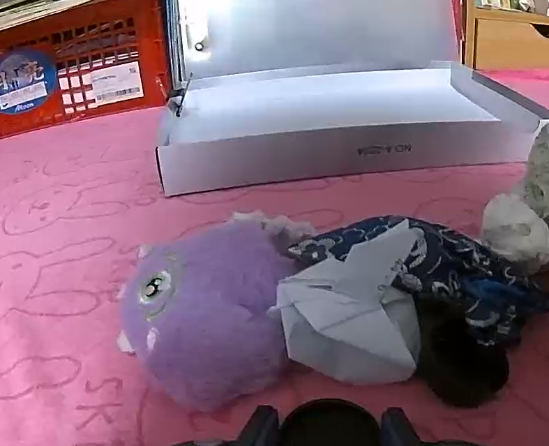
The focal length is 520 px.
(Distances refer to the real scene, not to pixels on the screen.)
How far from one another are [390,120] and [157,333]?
0.332 meters

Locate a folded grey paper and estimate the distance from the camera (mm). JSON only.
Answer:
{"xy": [347, 324], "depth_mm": 162}

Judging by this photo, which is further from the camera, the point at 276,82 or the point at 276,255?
the point at 276,82

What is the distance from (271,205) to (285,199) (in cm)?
1.2

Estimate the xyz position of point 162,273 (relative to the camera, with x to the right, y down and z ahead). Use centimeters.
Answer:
(-4.4, 1.9, 20.0)

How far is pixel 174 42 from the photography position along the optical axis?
1.849ft

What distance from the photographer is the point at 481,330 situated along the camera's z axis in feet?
0.561

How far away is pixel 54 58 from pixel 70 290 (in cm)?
41.0

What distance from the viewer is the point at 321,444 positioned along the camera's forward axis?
15.0 centimetres

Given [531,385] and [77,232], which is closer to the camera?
[531,385]

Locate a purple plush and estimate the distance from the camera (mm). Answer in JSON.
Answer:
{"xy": [203, 316], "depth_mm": 179}

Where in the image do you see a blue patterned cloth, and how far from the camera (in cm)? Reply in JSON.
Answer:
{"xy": [441, 269], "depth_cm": 17.9}

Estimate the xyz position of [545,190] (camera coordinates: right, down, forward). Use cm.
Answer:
(12.3, -1.8, 21.7)

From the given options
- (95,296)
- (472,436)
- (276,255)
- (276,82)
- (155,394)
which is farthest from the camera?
(276,82)

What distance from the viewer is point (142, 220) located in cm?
32.3

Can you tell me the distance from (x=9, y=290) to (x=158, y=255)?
4.79 inches

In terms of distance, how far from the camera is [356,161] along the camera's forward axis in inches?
13.65

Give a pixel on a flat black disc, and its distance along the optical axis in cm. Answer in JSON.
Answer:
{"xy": [331, 444], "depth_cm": 15.0}

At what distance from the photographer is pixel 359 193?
327 mm

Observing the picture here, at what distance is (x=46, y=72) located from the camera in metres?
0.569

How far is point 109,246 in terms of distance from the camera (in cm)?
29.8
